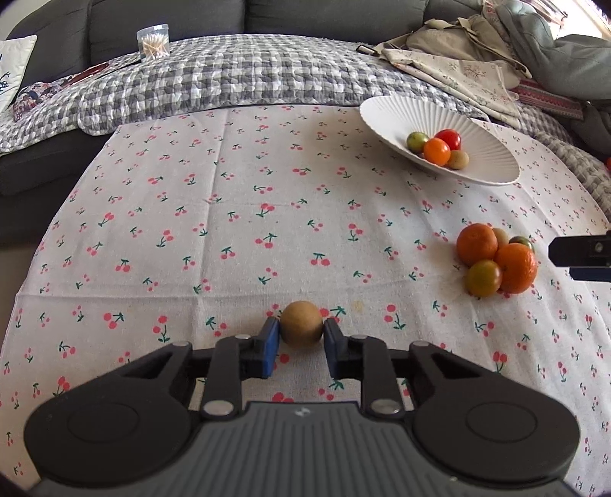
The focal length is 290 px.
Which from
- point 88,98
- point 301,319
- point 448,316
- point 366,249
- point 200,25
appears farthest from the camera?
point 200,25

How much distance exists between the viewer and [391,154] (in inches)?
12.03

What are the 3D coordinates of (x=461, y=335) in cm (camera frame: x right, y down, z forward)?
(11.0, 5.5, 17.0)

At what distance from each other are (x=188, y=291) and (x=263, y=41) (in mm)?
685

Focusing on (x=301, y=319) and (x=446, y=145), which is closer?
(x=301, y=319)

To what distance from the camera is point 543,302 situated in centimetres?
18.6

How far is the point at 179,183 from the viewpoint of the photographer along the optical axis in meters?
0.256

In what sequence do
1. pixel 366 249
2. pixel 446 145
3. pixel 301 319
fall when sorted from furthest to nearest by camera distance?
1. pixel 446 145
2. pixel 366 249
3. pixel 301 319

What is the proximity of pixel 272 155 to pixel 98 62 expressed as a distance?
3.005ft

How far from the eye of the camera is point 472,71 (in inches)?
18.63

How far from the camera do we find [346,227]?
23.0cm

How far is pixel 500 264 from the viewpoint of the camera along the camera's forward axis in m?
0.185

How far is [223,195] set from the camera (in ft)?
0.809

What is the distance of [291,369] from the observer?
15.6cm

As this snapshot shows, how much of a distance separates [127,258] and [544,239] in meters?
0.424

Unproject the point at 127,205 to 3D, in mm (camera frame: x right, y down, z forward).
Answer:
(-167, -49, 233)

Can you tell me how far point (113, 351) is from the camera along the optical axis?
0.489 feet

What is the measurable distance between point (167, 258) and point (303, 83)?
0.329m

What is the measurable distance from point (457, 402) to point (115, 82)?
0.561m

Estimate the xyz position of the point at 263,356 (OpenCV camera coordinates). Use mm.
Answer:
(-14, 37, 101)

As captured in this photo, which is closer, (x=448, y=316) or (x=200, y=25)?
(x=448, y=316)

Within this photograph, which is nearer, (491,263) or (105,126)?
(491,263)

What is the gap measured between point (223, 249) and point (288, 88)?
0.294 metres
